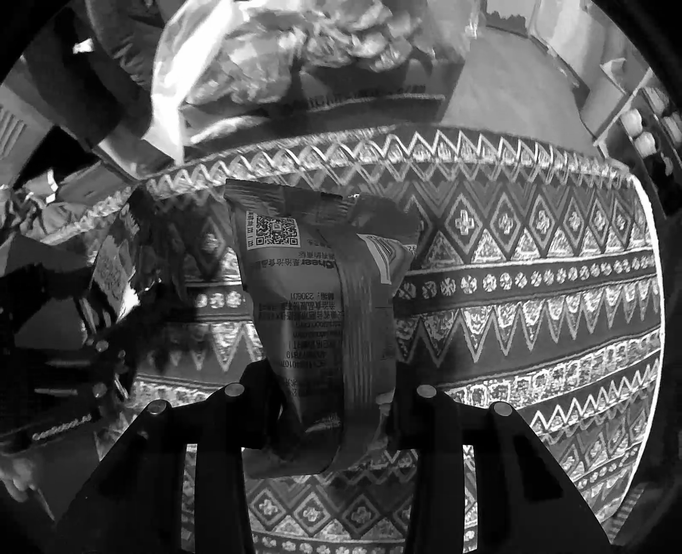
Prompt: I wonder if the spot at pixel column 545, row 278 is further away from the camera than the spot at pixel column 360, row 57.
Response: No.

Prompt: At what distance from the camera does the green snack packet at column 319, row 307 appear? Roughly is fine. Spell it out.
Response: Three inches.

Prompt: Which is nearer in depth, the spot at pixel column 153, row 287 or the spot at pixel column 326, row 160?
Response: The spot at pixel column 153, row 287.

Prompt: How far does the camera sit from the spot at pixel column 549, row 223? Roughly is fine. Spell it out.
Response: Six inches.

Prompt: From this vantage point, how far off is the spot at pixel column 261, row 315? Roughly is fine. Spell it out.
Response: Three inches.

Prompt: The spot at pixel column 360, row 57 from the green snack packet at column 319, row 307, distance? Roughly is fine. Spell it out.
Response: Nine inches.

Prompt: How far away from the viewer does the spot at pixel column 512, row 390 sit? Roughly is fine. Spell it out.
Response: Five inches.

